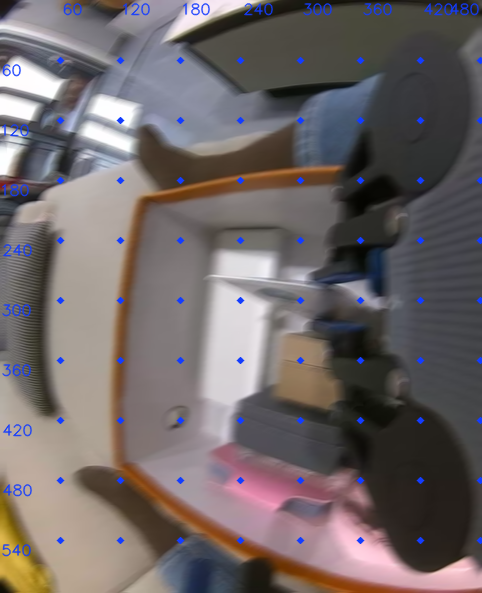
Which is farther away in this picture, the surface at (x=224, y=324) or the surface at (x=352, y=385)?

the surface at (x=224, y=324)

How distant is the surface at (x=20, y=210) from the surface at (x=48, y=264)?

44.5 centimetres

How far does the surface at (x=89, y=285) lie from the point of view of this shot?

47.7 centimetres

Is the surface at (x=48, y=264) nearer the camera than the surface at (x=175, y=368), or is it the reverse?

the surface at (x=175, y=368)

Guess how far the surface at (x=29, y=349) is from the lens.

57.2 centimetres

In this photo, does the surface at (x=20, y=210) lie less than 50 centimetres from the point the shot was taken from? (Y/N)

N

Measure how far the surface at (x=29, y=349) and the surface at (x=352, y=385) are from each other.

79.2 centimetres

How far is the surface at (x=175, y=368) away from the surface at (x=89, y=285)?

34.2 centimetres

